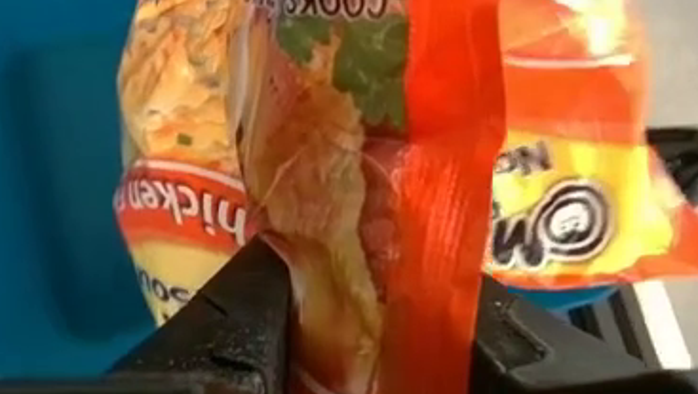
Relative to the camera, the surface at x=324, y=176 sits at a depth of 7.9 centimeters.
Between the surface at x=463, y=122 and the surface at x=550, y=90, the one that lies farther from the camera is the surface at x=550, y=90.
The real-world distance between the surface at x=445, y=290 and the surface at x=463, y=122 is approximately 1.9 centimeters.
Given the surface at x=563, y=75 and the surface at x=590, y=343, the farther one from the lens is the surface at x=563, y=75.
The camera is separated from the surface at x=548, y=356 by 6.5 centimeters.
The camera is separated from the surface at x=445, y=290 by 6.9 centimeters.
